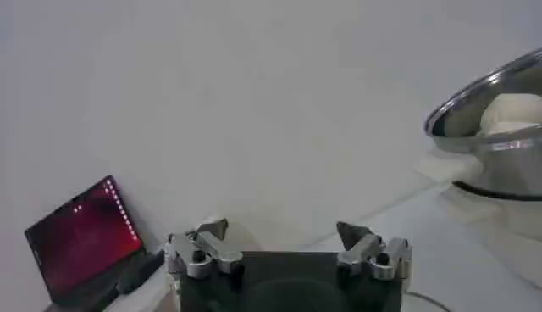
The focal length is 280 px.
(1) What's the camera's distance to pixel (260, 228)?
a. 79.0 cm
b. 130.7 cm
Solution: a. 79.0 cm
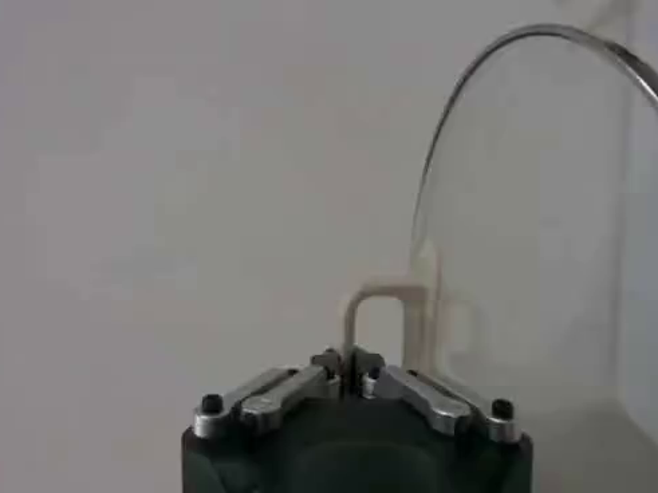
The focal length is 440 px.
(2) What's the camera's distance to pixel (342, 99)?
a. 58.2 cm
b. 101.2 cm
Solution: a. 58.2 cm
